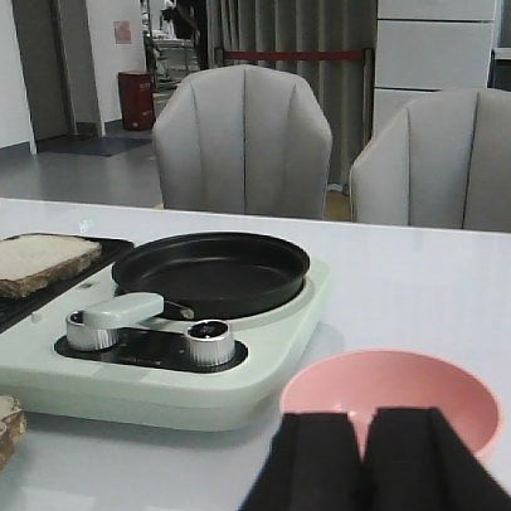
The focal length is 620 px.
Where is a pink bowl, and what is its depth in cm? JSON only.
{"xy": [355, 383], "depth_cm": 42.4}
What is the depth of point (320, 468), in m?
0.096
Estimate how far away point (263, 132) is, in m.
1.778
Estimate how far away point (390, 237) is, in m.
0.869
